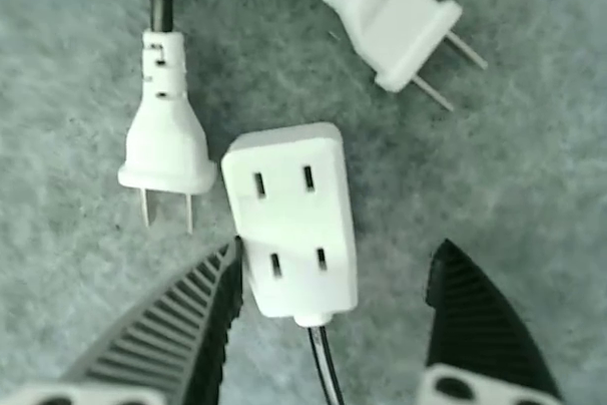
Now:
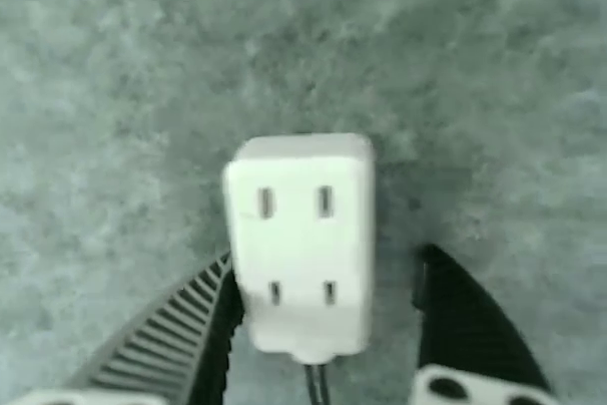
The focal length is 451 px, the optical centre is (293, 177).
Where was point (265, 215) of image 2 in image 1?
moved
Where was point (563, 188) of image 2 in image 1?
out of view
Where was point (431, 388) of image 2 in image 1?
on the gripper
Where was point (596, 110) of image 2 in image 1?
out of view
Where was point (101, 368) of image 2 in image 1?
on the gripper
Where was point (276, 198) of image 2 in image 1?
moved
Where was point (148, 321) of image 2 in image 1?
on the gripper
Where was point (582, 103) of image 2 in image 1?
out of view
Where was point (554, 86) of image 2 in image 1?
out of view
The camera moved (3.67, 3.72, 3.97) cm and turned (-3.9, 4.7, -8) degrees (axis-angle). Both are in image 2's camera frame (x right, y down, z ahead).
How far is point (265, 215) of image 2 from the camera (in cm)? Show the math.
Match in image 1: it moved, so can't triangulate
Estimated depth ≈ 9.4 cm
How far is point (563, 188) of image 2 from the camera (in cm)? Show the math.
Match in image 1: out of view, so can't triangulate
Estimated depth ≈ 11.5 cm
